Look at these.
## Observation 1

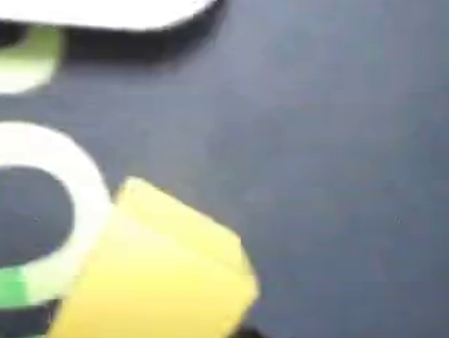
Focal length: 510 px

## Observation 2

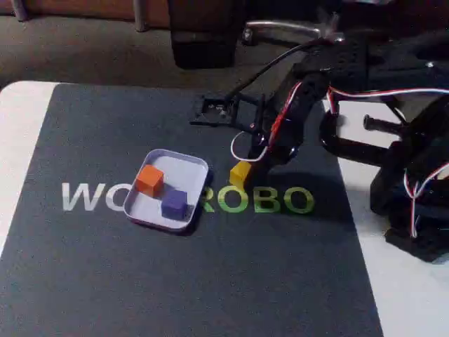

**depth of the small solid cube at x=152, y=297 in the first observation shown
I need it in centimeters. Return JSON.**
{"result_cm": 7.7}

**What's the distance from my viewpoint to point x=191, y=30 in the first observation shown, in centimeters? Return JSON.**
{"result_cm": 10.0}

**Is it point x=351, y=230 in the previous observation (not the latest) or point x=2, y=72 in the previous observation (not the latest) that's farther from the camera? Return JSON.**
{"result": "point x=351, y=230 in the previous observation (not the latest)"}

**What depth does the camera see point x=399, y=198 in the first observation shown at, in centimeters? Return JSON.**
{"result_cm": 11.6}

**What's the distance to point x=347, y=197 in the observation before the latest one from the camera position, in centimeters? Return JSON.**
{"result_cm": 11.4}

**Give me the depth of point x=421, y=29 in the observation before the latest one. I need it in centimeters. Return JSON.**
{"result_cm": 10.8}

